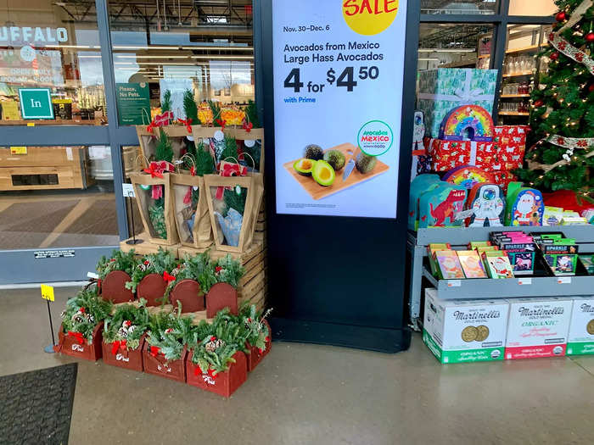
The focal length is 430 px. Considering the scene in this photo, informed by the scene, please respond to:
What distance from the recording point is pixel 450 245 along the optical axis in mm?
2959

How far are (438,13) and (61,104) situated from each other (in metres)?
3.41

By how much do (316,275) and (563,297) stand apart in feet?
5.15

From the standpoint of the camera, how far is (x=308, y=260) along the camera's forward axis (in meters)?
2.83

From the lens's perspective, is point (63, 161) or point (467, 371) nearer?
point (467, 371)

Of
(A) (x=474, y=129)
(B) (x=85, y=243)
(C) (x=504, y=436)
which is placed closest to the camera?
(C) (x=504, y=436)

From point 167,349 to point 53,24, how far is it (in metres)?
3.00

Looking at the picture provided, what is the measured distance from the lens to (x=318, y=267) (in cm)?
282

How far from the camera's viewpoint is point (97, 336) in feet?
8.70

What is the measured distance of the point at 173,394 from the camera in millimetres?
2365

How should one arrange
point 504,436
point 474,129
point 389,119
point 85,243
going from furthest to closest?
point 85,243 > point 474,129 > point 389,119 > point 504,436

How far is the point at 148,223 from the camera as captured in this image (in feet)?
9.50

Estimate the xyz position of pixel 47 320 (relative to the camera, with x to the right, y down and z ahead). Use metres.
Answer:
(-1.86, 0.73, 3.24)

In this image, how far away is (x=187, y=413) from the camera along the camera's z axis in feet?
7.27

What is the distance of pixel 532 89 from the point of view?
12.7ft

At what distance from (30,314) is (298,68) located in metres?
2.71

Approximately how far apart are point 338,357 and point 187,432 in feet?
3.41

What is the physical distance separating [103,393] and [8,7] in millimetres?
3263

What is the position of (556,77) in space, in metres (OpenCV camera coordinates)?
(1.98, -1.11, 3.31)

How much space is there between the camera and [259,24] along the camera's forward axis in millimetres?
3088

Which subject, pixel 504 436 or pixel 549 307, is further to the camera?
pixel 549 307

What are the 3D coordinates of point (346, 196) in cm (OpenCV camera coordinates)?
(30, -16, 266)
